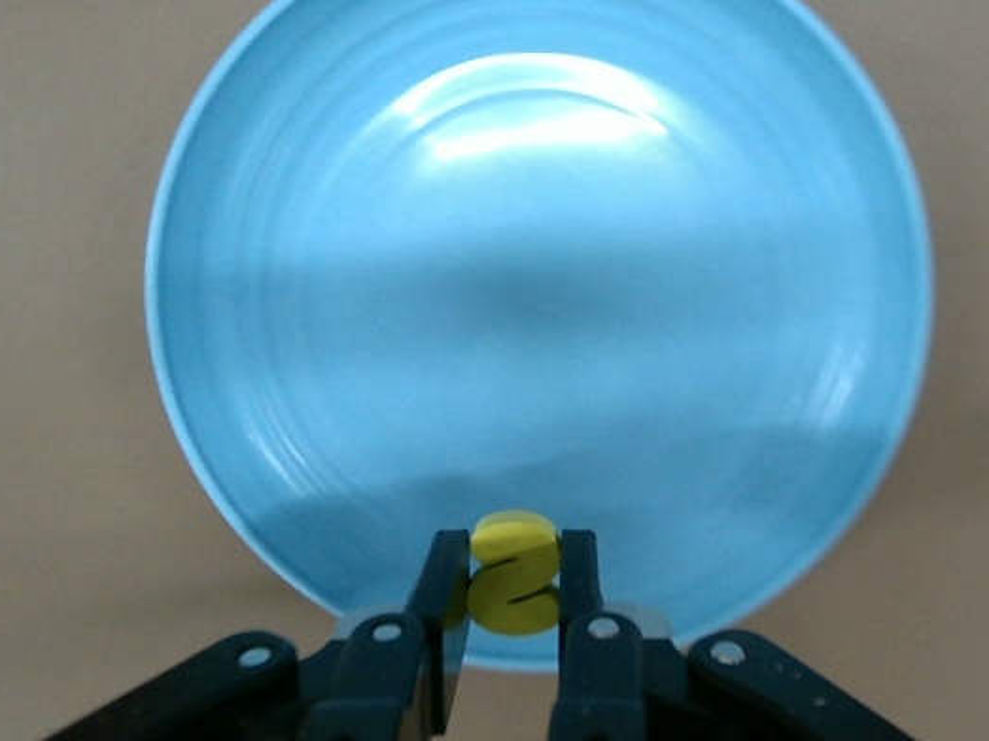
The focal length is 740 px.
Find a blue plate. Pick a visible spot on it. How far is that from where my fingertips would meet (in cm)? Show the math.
Where the fingertips would meet: at (512, 572), depth ≈ 16.4 cm
Blue plate: at (537, 216), depth ≈ 19.9 cm
Ahead = object depth − fingertip depth = 19.9 − 16.4 = 3.5 cm
Right of the fingertips ≈ 0.5 cm
Down from the fingertips ≈ -8.4 cm
Distance = √(ahead² + right² + down²) = √(3.5² + 0.5² + (-8.4)²) = 9.1 cm
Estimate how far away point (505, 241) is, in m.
0.200
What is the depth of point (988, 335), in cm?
21.2
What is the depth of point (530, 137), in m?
0.195
